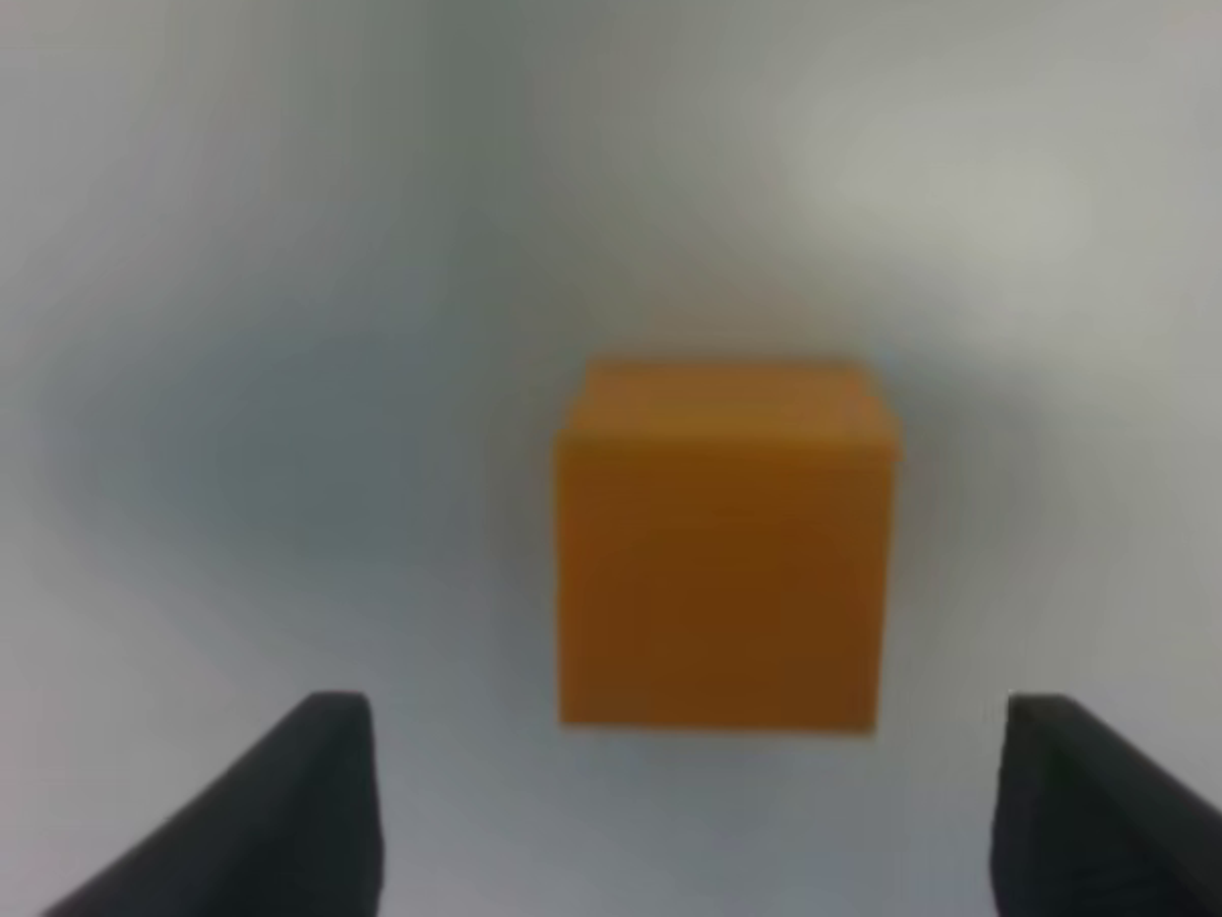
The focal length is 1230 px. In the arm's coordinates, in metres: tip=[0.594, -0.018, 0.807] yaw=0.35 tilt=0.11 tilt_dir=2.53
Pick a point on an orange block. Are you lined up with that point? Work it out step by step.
Orange block: at (724, 488)
Spot straight below the gripper: (700, 632)
Error right in the image ≈ 0.003 m
Error up in the image ≈ 0.018 m
Image right, in the arm's axes = (cos(yaw), sin(yaw)) = (cos(0.35), sin(0.35)) = (0.939, 0.343)
Image up, in the arm's axes = (-sin(yaw), cos(yaw)) = (-0.343, 0.939)
Move = error right × image right + error up × image up = 0.003 × (0.939, 0.343) + 0.018 × (-0.343, 0.939) = (-0.003, 0.018) m
Target = tip + move = (0.594, -0.018) + (-0.003, 0.018) = (0.591, 0.000) m
Distance to move = √((-0.003)² + 0.018²) = 0.018 m
Lined up (within 0.02 m)? 0.018 < 0.02, so yes
